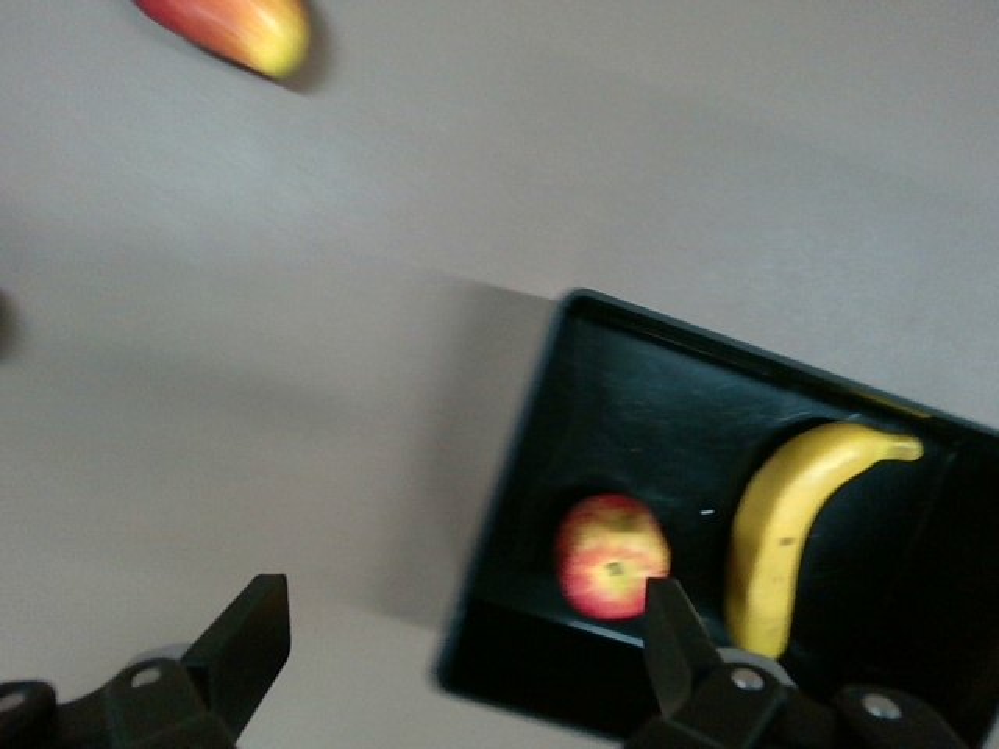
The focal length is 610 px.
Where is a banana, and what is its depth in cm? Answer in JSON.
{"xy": [817, 461], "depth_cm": 38.9}
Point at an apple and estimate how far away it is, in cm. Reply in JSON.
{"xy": [612, 546], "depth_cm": 36.7}
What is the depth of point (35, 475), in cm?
43.1
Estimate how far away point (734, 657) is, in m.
0.432
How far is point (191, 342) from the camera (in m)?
0.413
